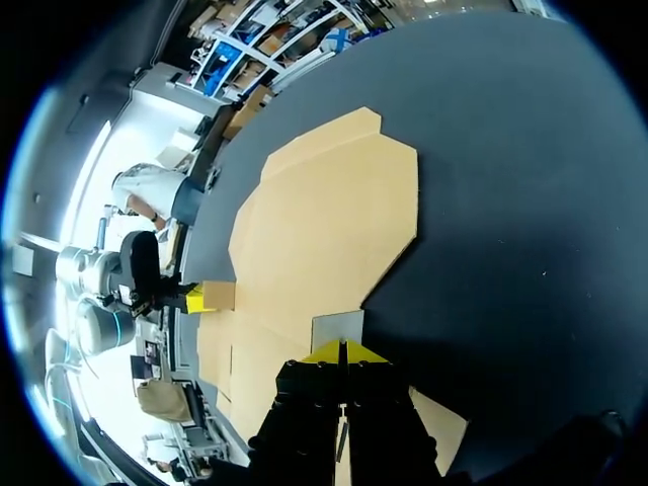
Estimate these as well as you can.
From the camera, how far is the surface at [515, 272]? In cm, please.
7.9 cm.
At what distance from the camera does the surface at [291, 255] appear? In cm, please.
I'd estimate 19.0 cm.
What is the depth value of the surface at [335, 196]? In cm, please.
Around 16.9 cm.
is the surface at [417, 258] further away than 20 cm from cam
no
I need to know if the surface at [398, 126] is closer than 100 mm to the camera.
no
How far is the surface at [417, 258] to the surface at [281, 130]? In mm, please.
About 304 mm.
